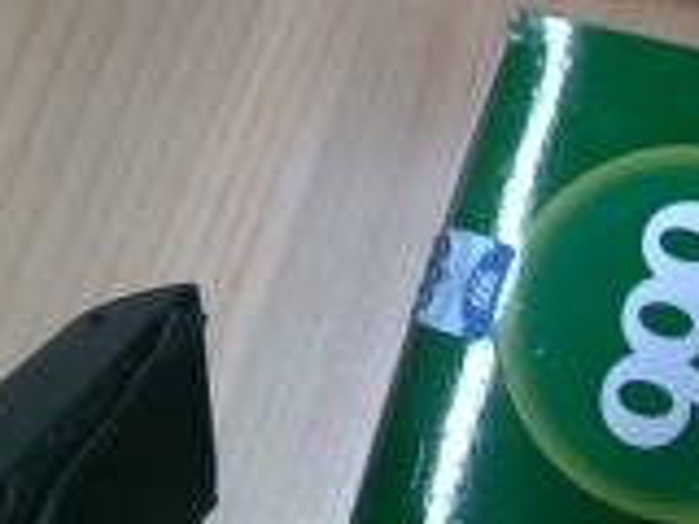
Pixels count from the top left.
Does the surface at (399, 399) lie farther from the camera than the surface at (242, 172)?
no
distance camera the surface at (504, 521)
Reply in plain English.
124 millimetres or so.
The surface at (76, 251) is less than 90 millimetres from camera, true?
no
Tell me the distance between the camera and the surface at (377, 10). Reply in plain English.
The depth is 235 millimetres.
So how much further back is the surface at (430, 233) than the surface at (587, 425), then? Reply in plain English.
I'd say 92 millimetres.
